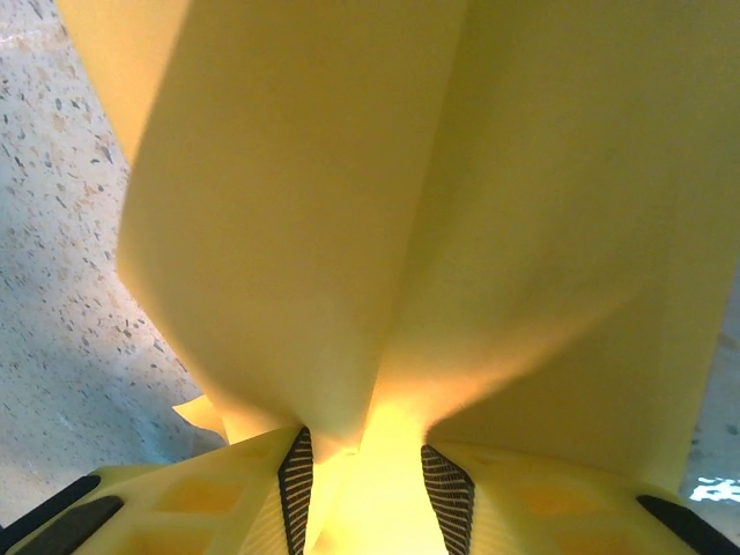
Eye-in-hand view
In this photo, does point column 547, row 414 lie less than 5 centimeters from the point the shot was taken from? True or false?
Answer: false
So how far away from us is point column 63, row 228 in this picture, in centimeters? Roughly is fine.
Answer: 11 centimeters
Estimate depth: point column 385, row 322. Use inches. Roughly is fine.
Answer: 3 inches
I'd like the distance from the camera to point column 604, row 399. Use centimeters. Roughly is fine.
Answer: 6 centimeters
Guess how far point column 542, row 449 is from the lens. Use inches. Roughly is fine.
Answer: 3 inches
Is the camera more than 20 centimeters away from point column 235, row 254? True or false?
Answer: false
